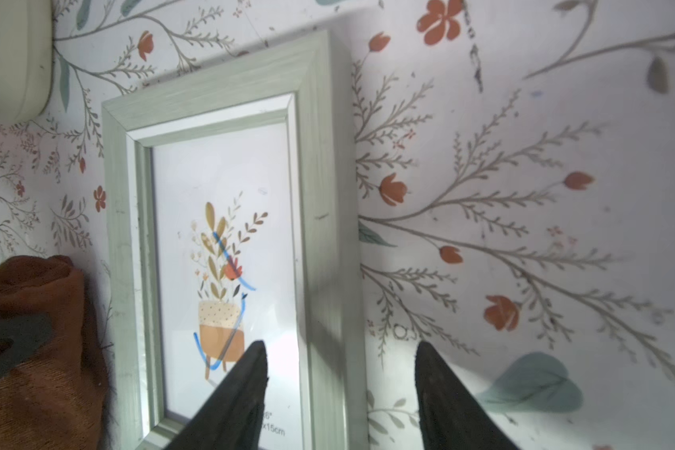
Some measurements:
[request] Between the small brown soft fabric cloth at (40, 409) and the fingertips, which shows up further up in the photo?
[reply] The fingertips are further up in the photo.
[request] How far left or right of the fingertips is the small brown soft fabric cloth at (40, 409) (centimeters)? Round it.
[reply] It's 19 centimeters left.
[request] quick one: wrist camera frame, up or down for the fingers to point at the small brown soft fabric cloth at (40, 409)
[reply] It has to go down to point at the small brown soft fabric cloth at (40, 409).
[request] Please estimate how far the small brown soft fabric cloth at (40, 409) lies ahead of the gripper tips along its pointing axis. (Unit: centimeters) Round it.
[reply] I'd say 3 centimeters.
